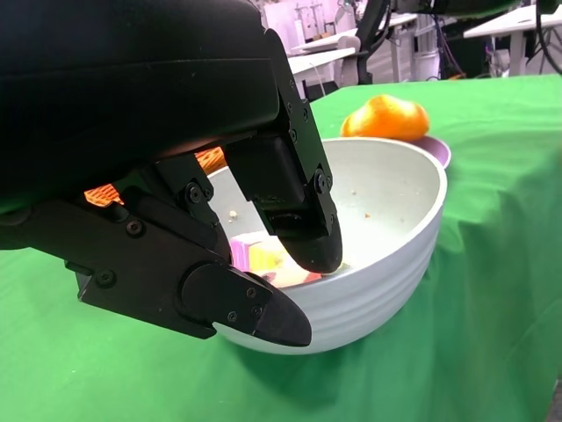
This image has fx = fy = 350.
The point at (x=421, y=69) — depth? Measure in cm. 256.3cm
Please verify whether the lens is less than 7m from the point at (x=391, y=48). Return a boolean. True
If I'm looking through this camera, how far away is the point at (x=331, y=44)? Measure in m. 2.309m
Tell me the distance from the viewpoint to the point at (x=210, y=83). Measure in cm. 7.0cm
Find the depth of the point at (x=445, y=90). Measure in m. 0.689m
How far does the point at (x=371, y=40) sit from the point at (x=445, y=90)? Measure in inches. 54.0in
